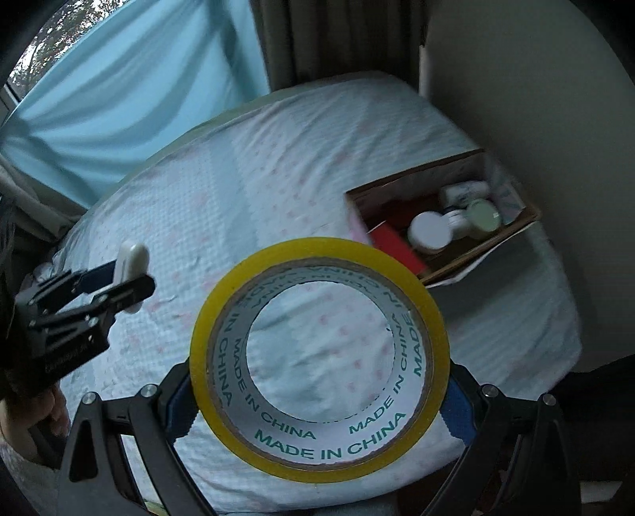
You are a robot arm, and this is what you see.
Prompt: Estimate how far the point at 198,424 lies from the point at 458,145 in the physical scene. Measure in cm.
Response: 81.1 centimetres

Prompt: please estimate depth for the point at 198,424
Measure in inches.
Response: 13.7 inches

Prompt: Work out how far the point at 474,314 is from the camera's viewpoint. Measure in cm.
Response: 33.7 centimetres

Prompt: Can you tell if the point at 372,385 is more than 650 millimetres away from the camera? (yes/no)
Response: no

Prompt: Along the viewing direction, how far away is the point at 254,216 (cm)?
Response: 47.0 centimetres

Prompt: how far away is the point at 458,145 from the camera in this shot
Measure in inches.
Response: 17.6 inches

